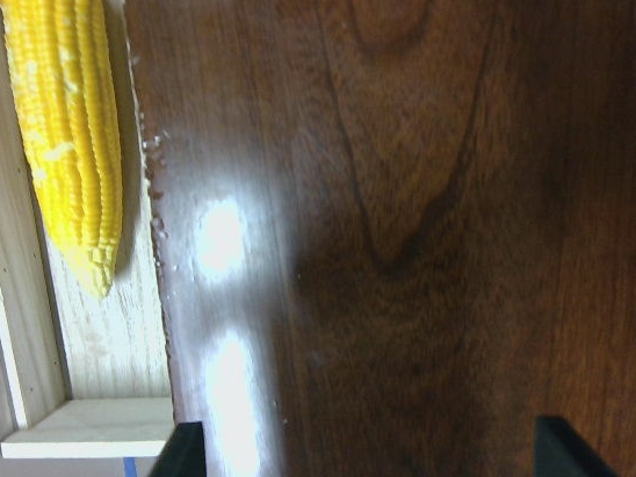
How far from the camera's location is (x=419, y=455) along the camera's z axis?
0.24 m

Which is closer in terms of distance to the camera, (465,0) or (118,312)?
(465,0)

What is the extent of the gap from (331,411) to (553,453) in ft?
0.40

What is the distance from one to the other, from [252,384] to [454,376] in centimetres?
8.9

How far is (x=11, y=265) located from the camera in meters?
0.31

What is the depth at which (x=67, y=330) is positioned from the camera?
0.35 meters

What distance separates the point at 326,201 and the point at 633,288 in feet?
0.43

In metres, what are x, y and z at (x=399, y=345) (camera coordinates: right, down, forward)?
(0.035, 0.046, 0.233)

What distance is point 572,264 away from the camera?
0.726ft

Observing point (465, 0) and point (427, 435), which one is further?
point (427, 435)

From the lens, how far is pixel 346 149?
219 millimetres

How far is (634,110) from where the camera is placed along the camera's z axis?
209mm

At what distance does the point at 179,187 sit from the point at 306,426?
120mm

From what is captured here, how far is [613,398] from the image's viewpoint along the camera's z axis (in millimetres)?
231

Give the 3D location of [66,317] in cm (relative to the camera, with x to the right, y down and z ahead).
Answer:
(-16.0, 5.0, 34.4)

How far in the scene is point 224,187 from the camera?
225 mm

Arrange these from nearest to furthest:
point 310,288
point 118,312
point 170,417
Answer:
1. point 310,288
2. point 170,417
3. point 118,312

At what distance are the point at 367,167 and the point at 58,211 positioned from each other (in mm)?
169

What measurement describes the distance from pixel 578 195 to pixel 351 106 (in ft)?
0.32

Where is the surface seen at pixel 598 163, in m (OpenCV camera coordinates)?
(0.112, -0.030, 0.213)

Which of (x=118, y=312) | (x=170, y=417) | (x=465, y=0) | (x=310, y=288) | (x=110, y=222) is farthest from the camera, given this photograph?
(x=118, y=312)

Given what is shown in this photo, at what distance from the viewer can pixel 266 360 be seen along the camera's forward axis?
23.8 centimetres

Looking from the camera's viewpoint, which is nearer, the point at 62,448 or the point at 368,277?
the point at 368,277
